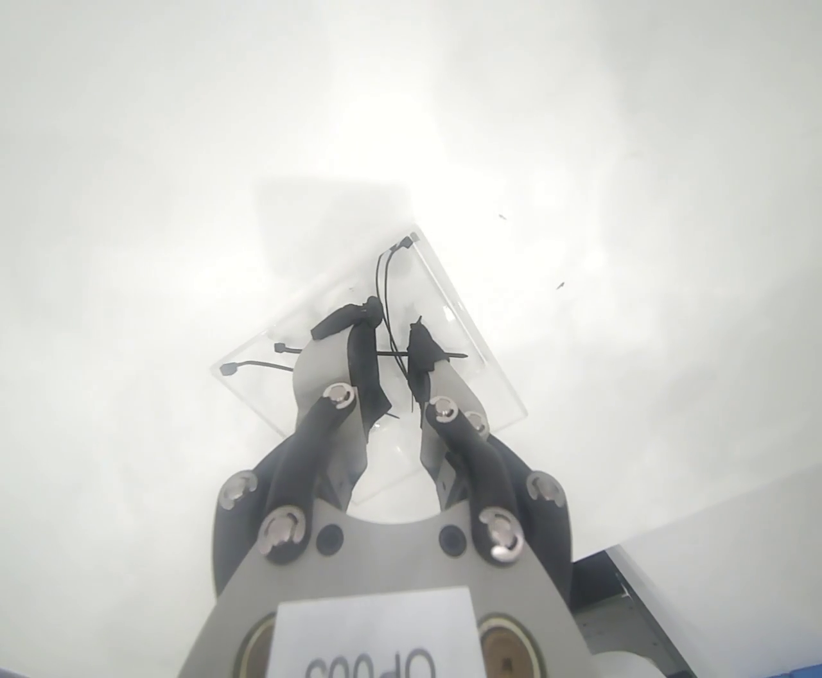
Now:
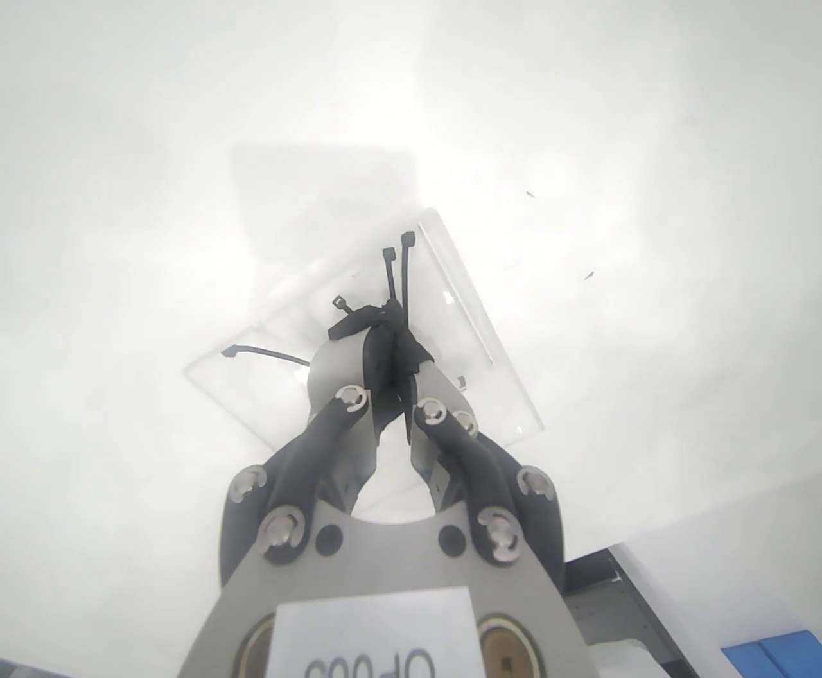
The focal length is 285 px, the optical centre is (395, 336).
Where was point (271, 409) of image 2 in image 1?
[279, 409]
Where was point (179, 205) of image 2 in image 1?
[205, 228]
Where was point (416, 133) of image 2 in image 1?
[404, 165]
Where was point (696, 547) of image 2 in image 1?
[703, 559]
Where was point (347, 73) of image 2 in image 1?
[346, 120]
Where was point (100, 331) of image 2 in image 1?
[130, 337]
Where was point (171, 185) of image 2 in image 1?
[199, 211]
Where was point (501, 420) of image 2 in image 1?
[491, 419]
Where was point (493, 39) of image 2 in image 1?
[466, 91]
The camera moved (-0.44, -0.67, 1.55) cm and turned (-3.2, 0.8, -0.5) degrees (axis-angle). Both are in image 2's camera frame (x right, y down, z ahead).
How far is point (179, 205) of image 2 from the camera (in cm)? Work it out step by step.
Match in image 1: (205, 228)
Lens distortion: small
Corrected for the turn = (205, 228) rotated by (3.2, -0.8, 0.5) degrees = (196, 206)
Parallax in x = 196 - 179 = 17 px
Pixels from centre = 196 - 395 = -199 px
Depth = (focal length * move right - pixels from centre * move ahead) / parallax = (285 * (-0.44) - (-199) * 1.55) / 17 = (-125.4 - (-308.45)) / 17 = 183.05 / 17 = 10.8 cm
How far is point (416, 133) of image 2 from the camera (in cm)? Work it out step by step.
Match in image 1: (404, 165)
Lens distortion: small
Corrected for the turn = (404, 165) rotated by (3.2, -0.8, 0.5) degrees = (402, 143)
Parallax in x = 402 - 416 = -14 px
Pixels from centre = 402 - 395 = 7 px
Depth = (focal length * move right - pixels from centre * move ahead) / parallax = (285 * (-0.44) - 7 * 1.55) / (-14) = (-125.4 - 10.85) / (-14) = -136.25 / (-14) = 9.7 cm
